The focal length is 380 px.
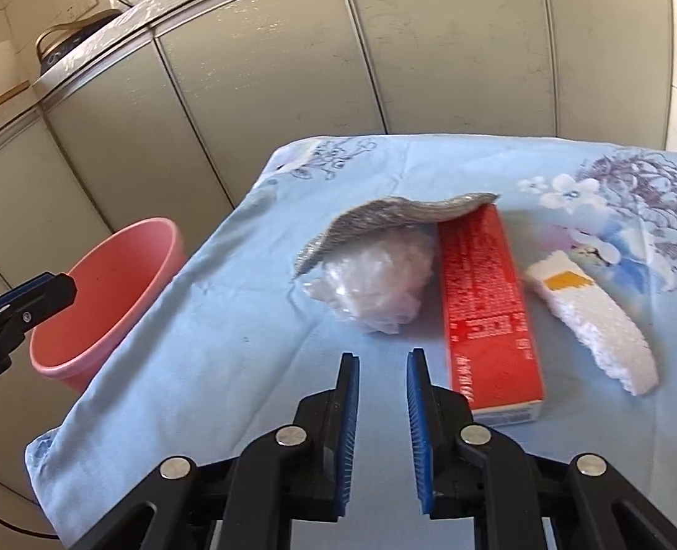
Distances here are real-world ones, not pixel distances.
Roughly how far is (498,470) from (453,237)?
0.552ft

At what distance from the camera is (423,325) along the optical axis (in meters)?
0.208

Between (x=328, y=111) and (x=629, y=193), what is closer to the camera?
(x=629, y=193)

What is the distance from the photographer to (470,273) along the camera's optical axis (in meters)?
0.193

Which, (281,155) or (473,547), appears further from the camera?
(281,155)

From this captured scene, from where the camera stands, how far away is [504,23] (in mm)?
583

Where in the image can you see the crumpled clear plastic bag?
(374, 281)

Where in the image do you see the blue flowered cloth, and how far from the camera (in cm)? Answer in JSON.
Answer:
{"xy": [231, 389], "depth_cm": 21.8}

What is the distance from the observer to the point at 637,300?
167 millimetres

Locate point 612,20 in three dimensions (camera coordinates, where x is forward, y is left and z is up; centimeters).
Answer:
(52.9, -58.1, 56.0)

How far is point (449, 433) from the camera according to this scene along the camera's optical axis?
81 mm

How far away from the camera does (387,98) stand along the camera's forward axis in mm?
713

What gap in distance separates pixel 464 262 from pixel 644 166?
186 mm

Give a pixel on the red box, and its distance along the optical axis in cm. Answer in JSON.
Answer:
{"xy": [488, 309], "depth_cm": 17.4}

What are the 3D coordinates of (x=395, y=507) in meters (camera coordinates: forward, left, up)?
(0.143, -0.022, -0.101)

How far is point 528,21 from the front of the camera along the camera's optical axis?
0.572 metres

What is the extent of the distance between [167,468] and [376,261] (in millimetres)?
133

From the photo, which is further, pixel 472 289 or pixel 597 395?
pixel 472 289

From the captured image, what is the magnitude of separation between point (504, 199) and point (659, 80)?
85.7cm

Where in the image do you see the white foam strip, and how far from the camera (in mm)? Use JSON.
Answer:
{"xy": [597, 318], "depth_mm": 153}

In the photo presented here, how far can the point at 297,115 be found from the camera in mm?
741
